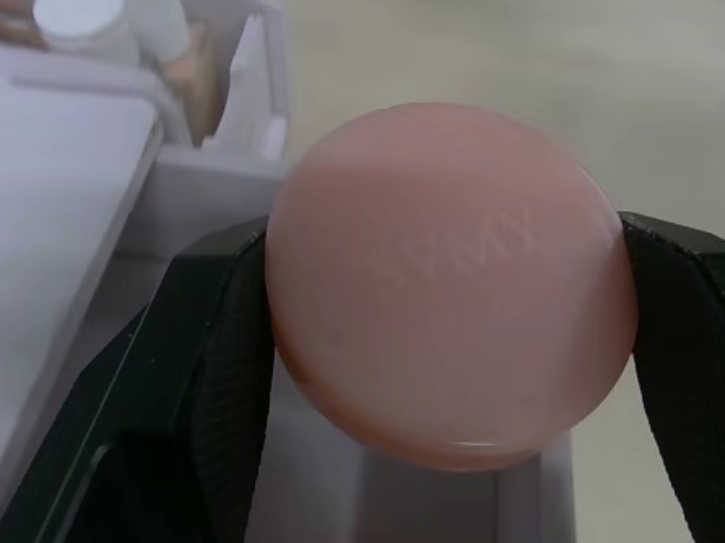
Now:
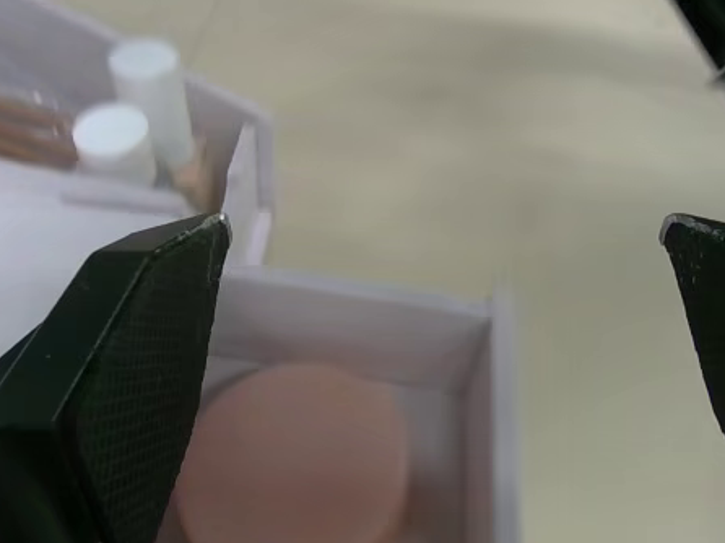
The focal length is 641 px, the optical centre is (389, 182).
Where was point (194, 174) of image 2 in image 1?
[190, 69]
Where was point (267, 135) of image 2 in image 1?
[277, 27]
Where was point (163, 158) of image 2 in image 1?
[149, 47]
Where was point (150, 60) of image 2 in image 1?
out of view
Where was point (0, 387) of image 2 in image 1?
on the gripper
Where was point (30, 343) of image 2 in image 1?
on the gripper
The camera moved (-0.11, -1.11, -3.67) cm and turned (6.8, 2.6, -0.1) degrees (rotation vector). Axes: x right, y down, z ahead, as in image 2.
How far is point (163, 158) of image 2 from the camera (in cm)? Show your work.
Same point in image 1: (149, 47)
Lens distortion: small
Without the rotation = (149, 47) rotated by (-6.8, -2.6, 0.1) degrees = (120, 123)
Disparity in x = 120 - 163 = -43 px
Pixels from centre = 120 - 389 = -269 px
Depth = (focal length * move right - pixels from centre * move ahead) / disparity = (641 * (-0.11) - (-269) * (-3.67)) / (-43) = (-70.51 - 987.23) / (-43) = -1057.74 / (-43) = 24.6 cm
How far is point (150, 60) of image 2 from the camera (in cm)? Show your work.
Same point in image 1: out of view, so can't triangulate
Depth ≈ 24.1 cm
